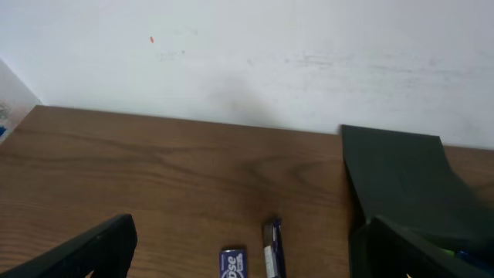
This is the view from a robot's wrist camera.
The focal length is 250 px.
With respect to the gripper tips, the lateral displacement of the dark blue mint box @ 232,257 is 2 cm to the left.
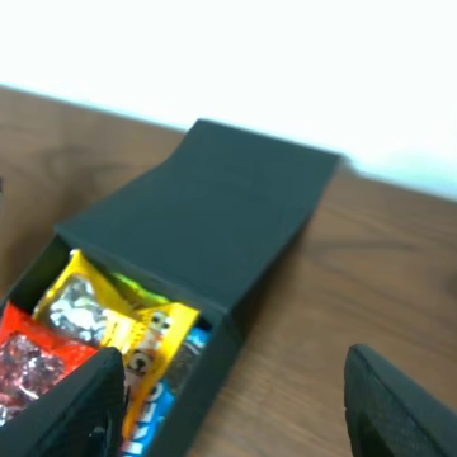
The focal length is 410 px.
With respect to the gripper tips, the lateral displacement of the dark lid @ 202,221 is 3 cm to the left.
